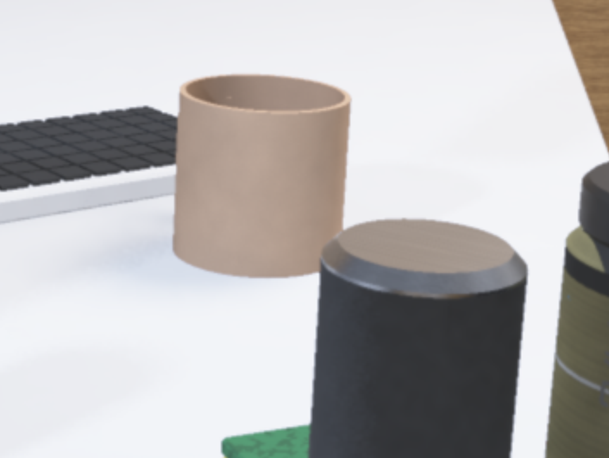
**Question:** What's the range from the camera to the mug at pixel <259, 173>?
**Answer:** 81.7 centimeters.

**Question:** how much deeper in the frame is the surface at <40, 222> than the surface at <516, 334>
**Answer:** 45.2 centimeters.

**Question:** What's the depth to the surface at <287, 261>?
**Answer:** 83.3 centimeters.

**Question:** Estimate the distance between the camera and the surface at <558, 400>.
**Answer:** 50.2 centimeters.

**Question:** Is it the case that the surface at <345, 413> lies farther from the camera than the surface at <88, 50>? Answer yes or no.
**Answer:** No.

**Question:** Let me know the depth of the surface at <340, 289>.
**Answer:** 43.8 centimeters.

